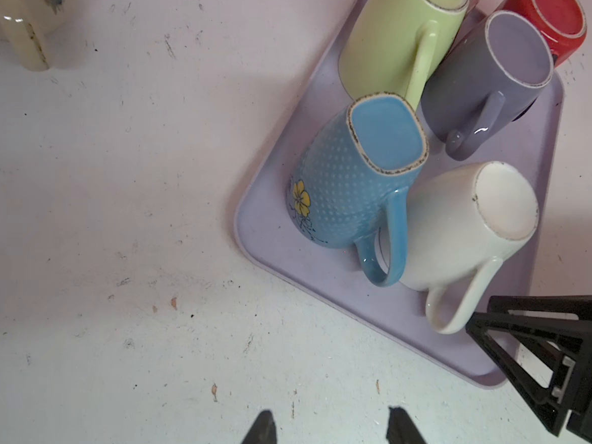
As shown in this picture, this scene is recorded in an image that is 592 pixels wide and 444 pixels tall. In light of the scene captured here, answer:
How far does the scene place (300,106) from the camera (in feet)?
1.023

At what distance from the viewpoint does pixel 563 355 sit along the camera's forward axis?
7.49 inches

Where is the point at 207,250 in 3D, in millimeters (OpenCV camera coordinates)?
(-64, 20, 261)

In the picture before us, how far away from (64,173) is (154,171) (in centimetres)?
5.6

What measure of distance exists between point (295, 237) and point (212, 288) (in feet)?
0.237

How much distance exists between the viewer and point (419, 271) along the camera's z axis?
248 millimetres

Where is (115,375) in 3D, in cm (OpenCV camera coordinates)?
(-11.4, 9.2, 22.6)

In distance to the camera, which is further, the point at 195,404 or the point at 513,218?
the point at 195,404

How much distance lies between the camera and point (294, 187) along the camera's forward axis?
0.253 meters

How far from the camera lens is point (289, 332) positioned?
0.837 ft

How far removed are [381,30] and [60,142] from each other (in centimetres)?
24.9

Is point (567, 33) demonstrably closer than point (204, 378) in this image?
No

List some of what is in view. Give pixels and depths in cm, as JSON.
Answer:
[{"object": "blue mug", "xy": [348, 181], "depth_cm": 19.9}]

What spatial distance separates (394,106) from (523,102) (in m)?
0.159

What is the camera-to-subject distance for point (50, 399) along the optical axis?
217 millimetres

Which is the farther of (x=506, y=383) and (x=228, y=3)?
(x=228, y=3)

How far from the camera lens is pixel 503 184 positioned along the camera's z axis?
8.14 inches

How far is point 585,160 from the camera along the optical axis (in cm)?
38.5
